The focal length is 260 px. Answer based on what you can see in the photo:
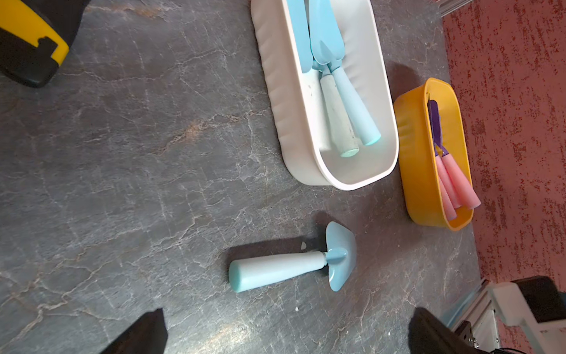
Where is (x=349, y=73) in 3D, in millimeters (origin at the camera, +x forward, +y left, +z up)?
(367, -94, 137)

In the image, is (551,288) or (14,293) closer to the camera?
(14,293)

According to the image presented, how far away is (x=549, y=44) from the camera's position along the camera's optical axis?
1.960 ft

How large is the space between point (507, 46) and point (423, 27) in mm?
239

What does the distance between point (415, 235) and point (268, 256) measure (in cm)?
34.0

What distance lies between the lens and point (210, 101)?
251 millimetres

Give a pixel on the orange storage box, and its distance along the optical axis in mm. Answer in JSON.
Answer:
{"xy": [415, 168], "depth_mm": 436}

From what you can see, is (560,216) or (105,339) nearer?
(105,339)

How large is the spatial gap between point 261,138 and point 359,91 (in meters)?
0.17

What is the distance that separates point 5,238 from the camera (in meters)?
0.16

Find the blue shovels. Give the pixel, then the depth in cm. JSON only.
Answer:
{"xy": [321, 27], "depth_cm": 33.0}

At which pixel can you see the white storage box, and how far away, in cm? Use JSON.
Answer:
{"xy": [279, 76], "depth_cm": 26.5}

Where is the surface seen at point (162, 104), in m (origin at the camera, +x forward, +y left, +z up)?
(0.222, 0.102, 0.057)

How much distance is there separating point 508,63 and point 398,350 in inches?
27.47

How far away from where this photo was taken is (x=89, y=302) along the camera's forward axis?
178 millimetres

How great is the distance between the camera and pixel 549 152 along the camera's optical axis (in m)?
0.61

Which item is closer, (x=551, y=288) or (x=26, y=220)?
(x=26, y=220)

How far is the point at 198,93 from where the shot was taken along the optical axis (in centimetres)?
24.4

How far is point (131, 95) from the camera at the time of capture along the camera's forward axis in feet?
0.68

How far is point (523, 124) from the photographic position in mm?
642
